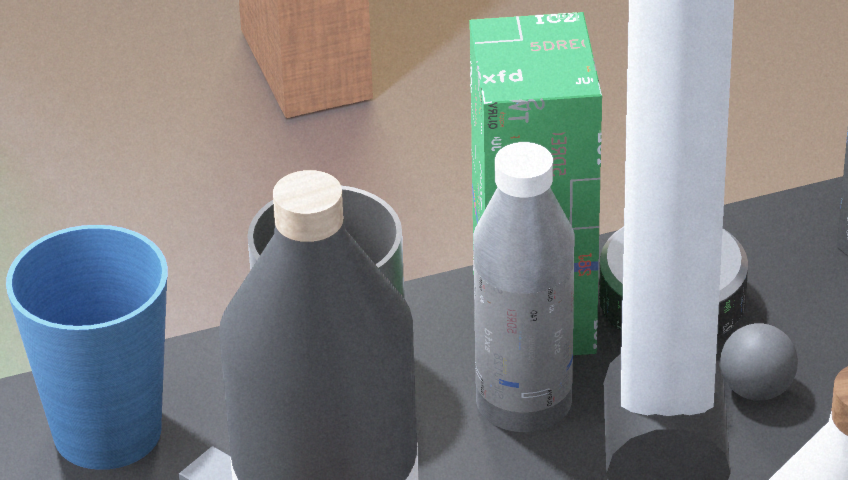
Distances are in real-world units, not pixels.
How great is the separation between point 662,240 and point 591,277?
0.844 feet

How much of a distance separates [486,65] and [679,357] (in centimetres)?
23.1

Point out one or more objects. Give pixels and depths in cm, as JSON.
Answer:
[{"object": "cup", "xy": [98, 362], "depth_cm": 146.9}, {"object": "ball", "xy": [759, 362], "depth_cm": 153.4}]

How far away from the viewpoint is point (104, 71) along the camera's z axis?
3321 millimetres

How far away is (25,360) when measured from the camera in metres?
2.93

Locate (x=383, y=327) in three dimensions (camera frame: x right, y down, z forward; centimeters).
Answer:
(-1.8, 3.9, 124.5)

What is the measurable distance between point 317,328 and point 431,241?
183.8cm

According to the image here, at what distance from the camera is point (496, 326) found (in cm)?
150.3

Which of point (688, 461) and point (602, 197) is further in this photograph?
point (602, 197)

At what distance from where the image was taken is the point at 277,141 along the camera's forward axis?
126.33 inches

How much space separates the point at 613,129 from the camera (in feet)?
10.54

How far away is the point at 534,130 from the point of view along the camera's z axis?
4.880 feet

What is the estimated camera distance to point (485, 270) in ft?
4.87

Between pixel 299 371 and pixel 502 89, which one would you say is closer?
pixel 299 371

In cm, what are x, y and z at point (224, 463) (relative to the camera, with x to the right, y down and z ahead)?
(-10.7, 11.9, 149.5)

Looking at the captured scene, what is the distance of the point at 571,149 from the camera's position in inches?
58.97

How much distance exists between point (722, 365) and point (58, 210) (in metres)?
1.68

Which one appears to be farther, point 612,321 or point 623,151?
point 623,151
